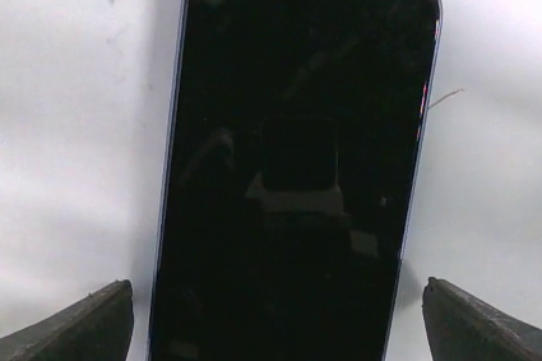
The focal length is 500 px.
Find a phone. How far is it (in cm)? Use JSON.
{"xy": [306, 59], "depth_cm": 13.6}
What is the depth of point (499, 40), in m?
0.14
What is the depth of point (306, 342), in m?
0.15
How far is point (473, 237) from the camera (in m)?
0.15
